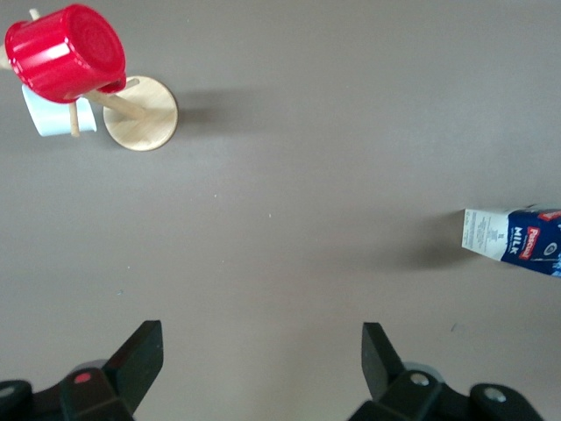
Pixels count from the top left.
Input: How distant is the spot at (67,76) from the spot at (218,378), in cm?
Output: 56.3cm
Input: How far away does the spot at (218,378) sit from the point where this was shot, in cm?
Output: 64.8cm
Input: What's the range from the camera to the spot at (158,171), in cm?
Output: 60.0cm
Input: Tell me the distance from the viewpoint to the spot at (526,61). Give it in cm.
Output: 58.0cm
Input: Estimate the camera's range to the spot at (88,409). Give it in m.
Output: 0.090m
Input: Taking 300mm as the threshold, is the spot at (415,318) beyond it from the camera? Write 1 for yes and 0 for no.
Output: 1
